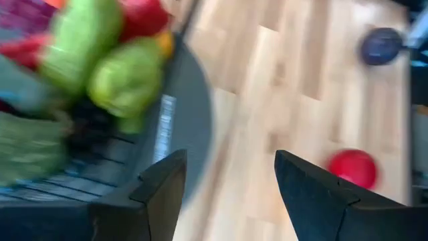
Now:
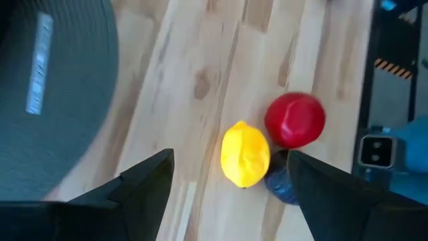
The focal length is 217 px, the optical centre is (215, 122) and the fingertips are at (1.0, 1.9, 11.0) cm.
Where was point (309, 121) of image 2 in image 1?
[364, 173]
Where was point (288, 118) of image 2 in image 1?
[345, 170]
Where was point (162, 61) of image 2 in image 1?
[243, 125]
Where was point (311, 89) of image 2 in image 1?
[360, 145]
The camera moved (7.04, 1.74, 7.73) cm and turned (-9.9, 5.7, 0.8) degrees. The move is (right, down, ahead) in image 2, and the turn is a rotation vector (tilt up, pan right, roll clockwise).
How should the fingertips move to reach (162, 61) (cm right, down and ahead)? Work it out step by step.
Match in image 1: (243, 125)
Lens distortion: small
With the camera's turn undone = (243, 125) rotated by (9.9, -5.7, -0.8) degrees = (221, 87)
Shift in x = 221 - 162 = 59 px
Pixels from centre = 221 - 215 = 6 px
Depth = (focal length * move right - pixels from centre * move ahead) / shift = (217 * 7.04 - 6 * 7.73) / 59 = (1527.68 - 46.38) / 59 = 1481.3 / 59 = 25.1 cm
Right of the camera = (x - centre x) * depth / focal length = (162 - 215) * 25.1 / 217 = -6.1 cm
Down from the camera = (y - centre y) * depth / focal length = (61 - 122) * 25.1 / 217 = -7.1 cm
From the fingertips = (right, down, depth) - fingertips = (-6.1, -7.1, 25.1) - (1.0, 1.9, 11.0) = (-7.1, -9.0, 14.1) cm
Between the fingers? no
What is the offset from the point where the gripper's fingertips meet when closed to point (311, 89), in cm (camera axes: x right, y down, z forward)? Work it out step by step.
Match in image 1: (360, 145)
Lens distortion: small, but there's too little parallax to triangulate reliably
Depth by eye ≈ 30.8 cm
Right of the camera ≈ 13.8 cm
Down from the camera ≈ -4.7 cm
From the fingertips = (right, down, depth) - fingertips = (13.8, -4.7, 30.8) - (1.0, 1.9, 11.0) = (12.8, -6.6, 19.8) cm
Between the fingers? no
